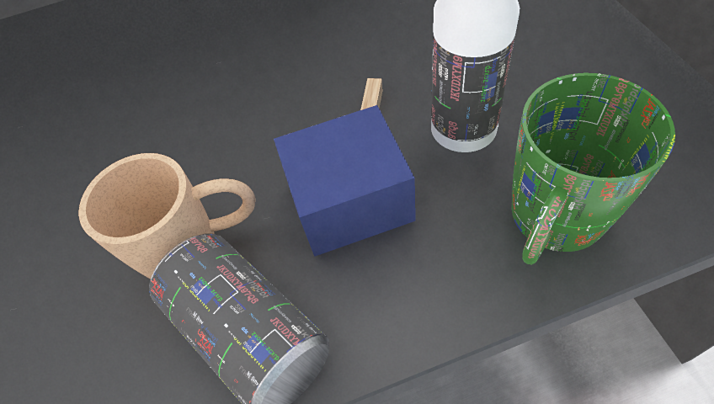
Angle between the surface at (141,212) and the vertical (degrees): 6
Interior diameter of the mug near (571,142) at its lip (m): 0.085
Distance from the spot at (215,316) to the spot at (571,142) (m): 0.292
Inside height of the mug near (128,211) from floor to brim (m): 0.077
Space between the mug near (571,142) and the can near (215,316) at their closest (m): 0.140
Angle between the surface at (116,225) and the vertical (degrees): 4
